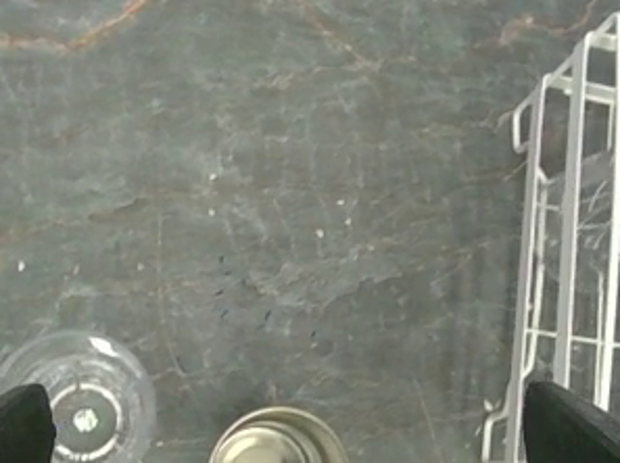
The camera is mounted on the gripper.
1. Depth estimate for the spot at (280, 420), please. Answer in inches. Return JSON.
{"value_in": 18.3}
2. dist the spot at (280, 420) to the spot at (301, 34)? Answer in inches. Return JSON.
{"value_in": 10.7}
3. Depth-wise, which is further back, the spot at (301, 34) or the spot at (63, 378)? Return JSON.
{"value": "spot at (301, 34)"}
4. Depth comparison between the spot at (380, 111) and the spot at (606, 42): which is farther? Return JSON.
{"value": "spot at (380, 111)"}
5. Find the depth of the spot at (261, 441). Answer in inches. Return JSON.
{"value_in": 19.6}
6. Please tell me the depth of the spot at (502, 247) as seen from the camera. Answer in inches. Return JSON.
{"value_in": 22.3}
